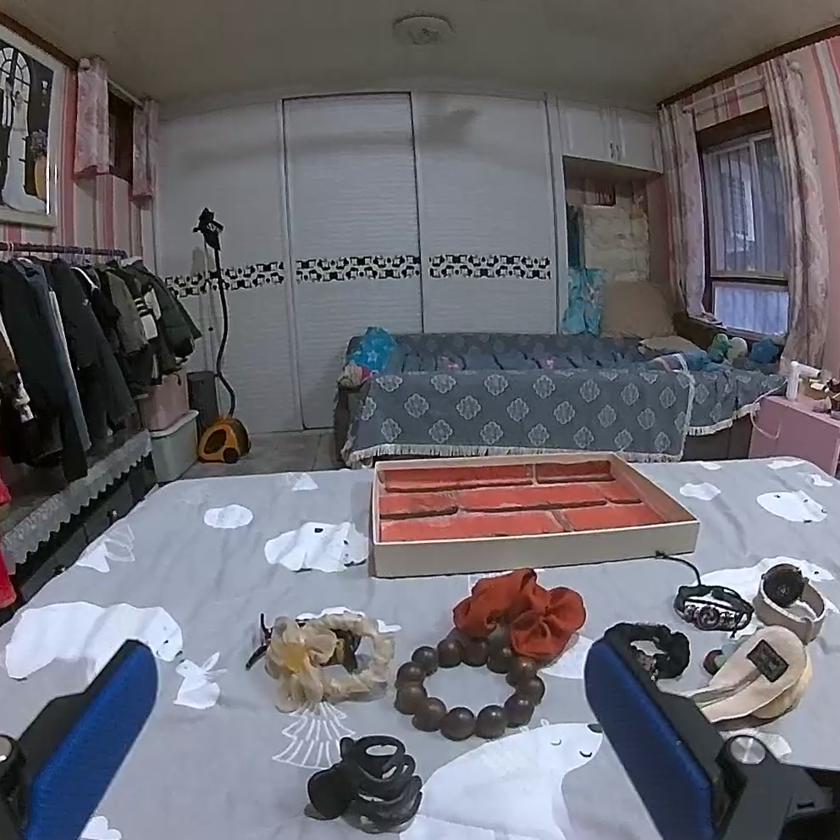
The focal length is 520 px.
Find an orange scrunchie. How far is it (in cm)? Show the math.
Position in the image: (543, 621)
Endpoints: (510, 639), (535, 571)
Apparent size = √((535 - 510)² + (639 - 571)²) = 72 px
Real size ≈ 5.1 cm
Distance from the camera = focal length · real size / apparent size = 520 · 5.1 / 72 = 36.8 cm
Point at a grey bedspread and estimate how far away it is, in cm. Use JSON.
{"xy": [449, 391], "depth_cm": 174.9}
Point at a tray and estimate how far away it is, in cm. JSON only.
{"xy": [482, 514], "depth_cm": 58.5}
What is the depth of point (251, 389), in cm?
375.6
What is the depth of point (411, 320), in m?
3.617
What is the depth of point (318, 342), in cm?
366.9
